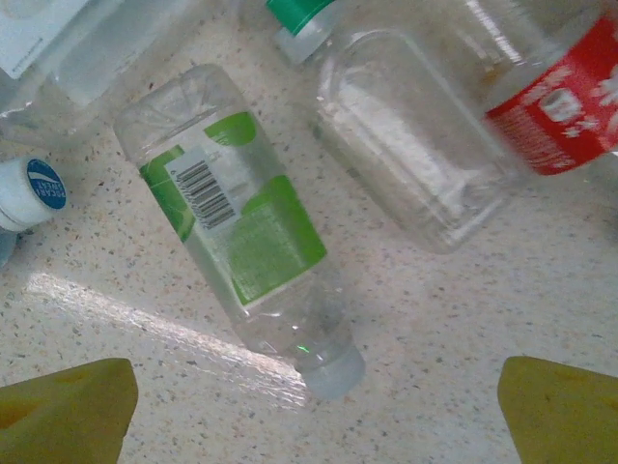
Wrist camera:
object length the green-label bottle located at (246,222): 0.16 meters
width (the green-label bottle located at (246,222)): 0.05 meters
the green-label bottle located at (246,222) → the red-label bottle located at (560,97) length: 0.14 meters
